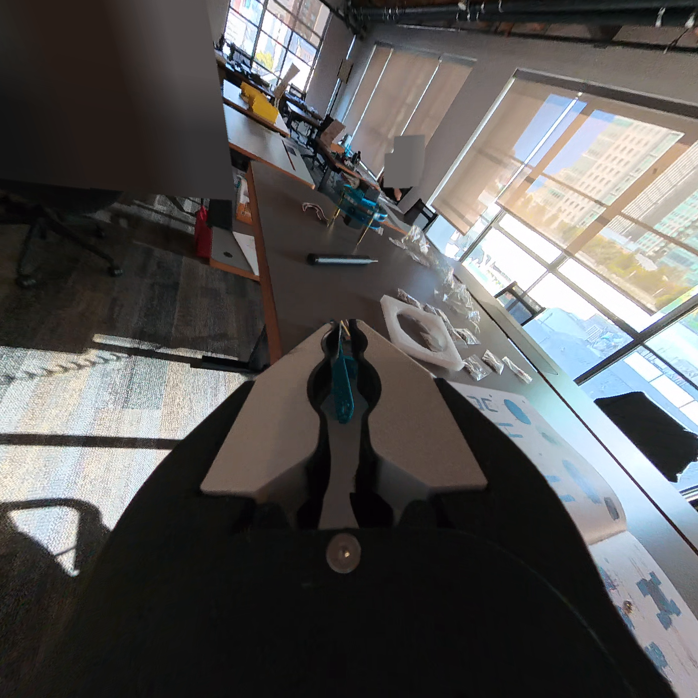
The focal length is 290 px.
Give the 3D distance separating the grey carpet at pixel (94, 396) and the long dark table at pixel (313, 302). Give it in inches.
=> 54.5 in
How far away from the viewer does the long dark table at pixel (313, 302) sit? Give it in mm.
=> 373 mm
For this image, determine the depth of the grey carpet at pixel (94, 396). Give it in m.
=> 1.247 m
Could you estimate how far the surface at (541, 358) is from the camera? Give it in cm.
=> 72.5 cm
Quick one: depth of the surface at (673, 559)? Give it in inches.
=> 14.8 in
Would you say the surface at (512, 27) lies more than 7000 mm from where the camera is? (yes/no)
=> no
